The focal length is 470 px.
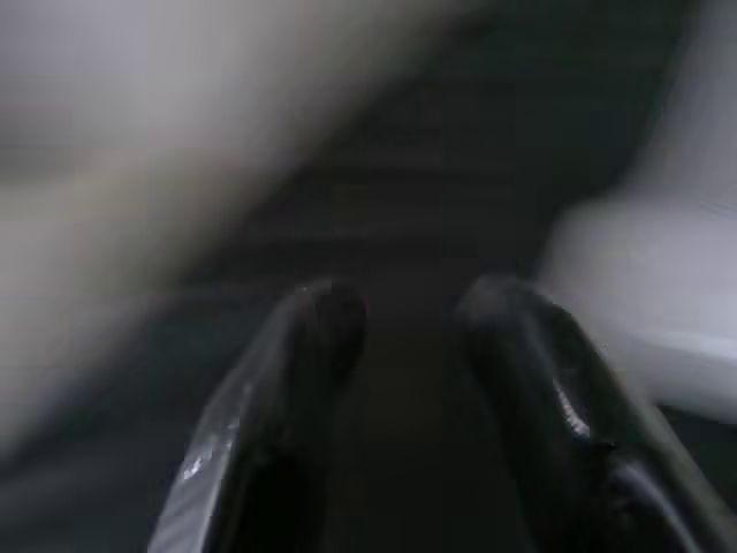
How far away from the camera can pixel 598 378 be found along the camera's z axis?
0.200 ft

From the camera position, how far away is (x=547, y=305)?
2.89 inches

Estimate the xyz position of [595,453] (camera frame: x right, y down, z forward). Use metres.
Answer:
(0.027, 0.022, 0.056)

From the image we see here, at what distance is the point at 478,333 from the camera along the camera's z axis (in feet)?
0.27

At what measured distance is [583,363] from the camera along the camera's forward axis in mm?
63

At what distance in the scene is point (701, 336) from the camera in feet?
0.44

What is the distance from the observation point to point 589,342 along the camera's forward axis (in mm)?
67

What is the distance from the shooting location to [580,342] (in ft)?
0.22

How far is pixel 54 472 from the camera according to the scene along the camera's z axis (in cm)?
13.2

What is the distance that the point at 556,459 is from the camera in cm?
6.1

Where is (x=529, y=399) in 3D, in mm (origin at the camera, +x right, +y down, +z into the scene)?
(22, 18, 66)

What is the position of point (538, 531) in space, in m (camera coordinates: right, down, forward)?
(0.023, 0.037, 0.066)
